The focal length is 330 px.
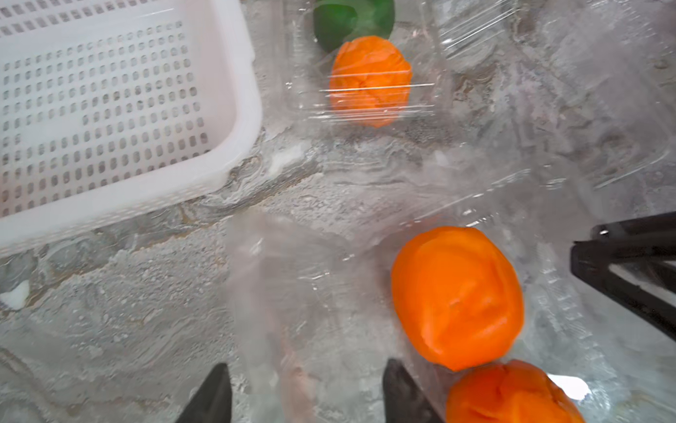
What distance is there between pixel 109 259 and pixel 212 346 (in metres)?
0.104

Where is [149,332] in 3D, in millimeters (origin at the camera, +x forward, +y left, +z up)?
(232, 137, -82)

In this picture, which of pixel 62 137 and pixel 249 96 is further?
pixel 62 137

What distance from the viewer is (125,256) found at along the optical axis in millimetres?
244

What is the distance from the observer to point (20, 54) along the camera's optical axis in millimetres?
279

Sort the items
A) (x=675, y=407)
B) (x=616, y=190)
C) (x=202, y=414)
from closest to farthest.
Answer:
1. (x=202, y=414)
2. (x=675, y=407)
3. (x=616, y=190)

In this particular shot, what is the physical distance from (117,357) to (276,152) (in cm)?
18.6

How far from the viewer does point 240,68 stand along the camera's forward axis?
7.04 inches

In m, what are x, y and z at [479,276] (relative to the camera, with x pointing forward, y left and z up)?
(0.205, -0.082, -0.035)

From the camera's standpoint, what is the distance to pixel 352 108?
9.89 inches

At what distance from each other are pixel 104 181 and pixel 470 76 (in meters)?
0.341

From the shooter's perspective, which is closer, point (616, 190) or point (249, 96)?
point (249, 96)

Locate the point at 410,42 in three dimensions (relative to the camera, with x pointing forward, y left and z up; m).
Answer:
(0.328, -0.072, 0.160)

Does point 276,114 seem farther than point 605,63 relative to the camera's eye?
No

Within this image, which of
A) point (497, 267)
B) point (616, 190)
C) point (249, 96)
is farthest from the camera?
point (616, 190)

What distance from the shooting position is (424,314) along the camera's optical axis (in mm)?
201

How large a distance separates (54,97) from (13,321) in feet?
0.586

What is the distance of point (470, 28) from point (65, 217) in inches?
14.72

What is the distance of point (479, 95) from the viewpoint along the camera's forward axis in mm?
317

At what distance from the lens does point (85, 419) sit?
8.41 inches

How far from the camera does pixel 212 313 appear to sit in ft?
0.787

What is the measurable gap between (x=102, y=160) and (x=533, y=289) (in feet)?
1.174

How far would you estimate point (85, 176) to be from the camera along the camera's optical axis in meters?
0.252
